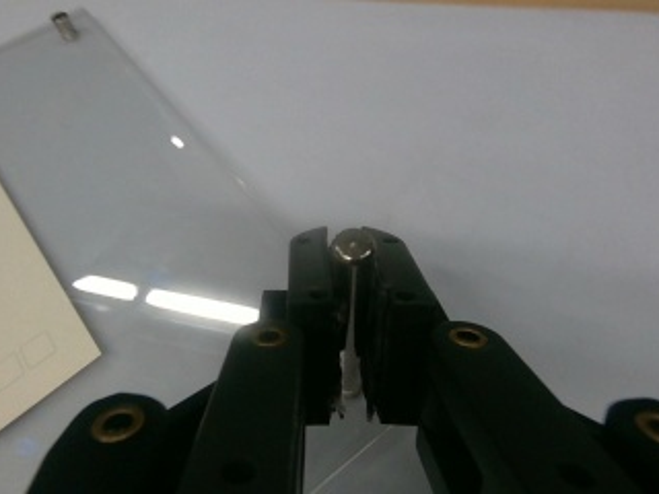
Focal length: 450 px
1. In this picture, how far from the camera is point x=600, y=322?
13.3 cm
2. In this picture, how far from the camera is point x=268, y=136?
17.8 cm
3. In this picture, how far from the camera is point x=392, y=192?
16.1 cm
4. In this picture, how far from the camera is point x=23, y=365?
13.1 cm
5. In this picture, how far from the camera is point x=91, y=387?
12.7 cm
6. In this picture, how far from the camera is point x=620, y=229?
15.0 cm
